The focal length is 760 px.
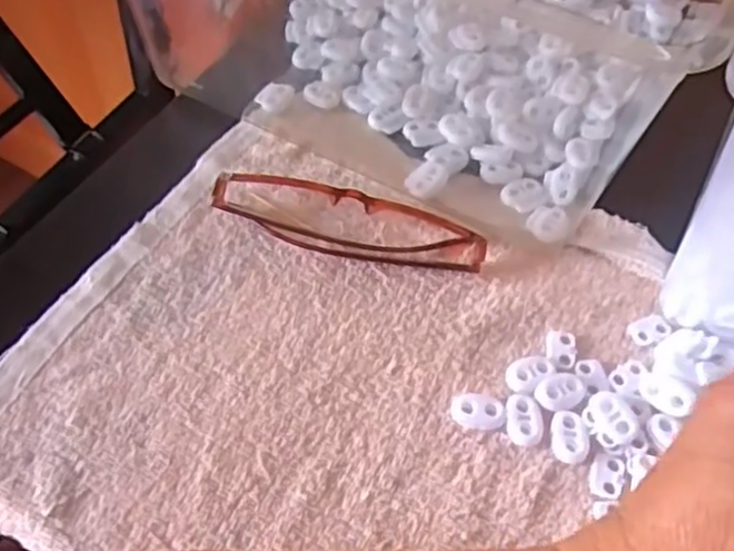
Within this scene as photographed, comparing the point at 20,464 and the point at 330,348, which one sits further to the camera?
the point at 330,348

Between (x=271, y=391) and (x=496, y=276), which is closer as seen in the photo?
(x=271, y=391)

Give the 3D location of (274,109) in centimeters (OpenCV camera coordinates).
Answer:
(-5.3, -9.4, 42.7)

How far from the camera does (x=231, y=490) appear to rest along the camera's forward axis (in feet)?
1.01

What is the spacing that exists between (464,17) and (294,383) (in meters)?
0.24

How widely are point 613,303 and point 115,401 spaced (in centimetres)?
23.4

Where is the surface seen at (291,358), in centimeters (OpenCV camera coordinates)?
(-3.4, 3.7, 34.3)

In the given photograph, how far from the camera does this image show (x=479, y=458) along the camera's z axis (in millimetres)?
323

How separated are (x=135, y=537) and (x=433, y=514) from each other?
11.7 centimetres

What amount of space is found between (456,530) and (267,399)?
0.09 metres

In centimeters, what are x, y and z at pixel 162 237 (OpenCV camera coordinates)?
(-10.3, -1.9, 37.8)

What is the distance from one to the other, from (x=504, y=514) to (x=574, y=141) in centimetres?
19.1

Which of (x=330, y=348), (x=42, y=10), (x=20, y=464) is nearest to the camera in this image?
(x=20, y=464)

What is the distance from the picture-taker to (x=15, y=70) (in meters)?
0.66

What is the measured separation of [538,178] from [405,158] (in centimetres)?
7.1

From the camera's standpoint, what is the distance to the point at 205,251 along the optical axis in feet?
1.23

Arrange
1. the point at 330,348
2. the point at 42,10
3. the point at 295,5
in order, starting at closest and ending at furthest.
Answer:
the point at 330,348 → the point at 295,5 → the point at 42,10

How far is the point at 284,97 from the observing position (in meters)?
0.43

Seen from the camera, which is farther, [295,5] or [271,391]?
[295,5]

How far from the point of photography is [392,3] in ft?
1.51

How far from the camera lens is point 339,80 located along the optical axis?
0.44 m

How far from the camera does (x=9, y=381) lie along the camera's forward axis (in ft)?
1.08

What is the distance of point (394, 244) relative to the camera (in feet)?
1.26
